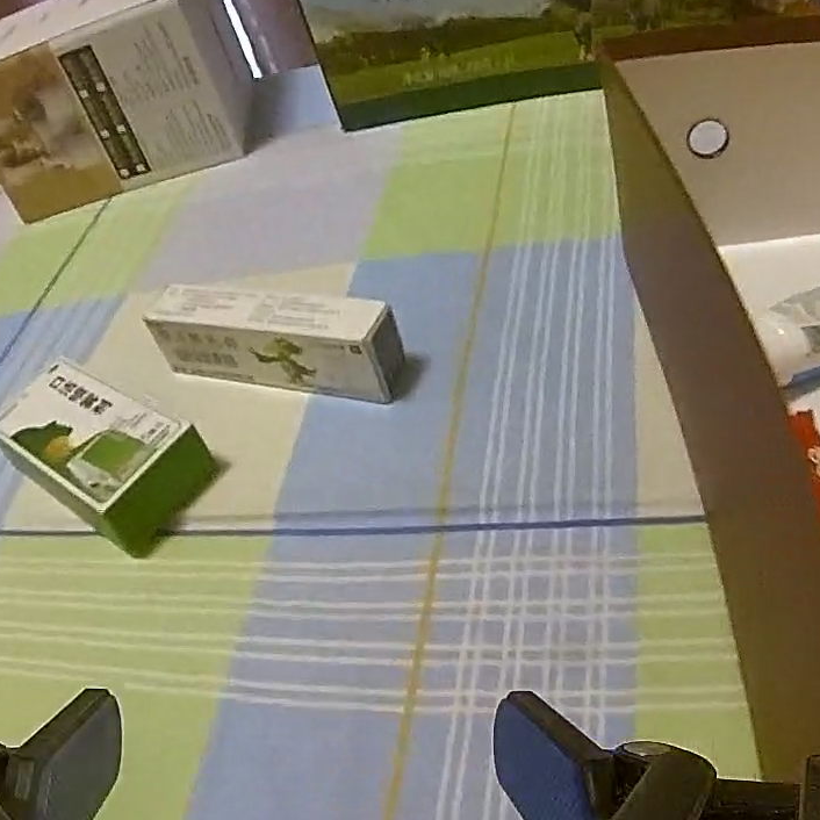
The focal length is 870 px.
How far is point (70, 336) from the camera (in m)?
0.50
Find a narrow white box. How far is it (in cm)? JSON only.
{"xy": [313, 343], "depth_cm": 36.7}
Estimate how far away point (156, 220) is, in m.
0.55
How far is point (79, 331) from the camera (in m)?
0.49
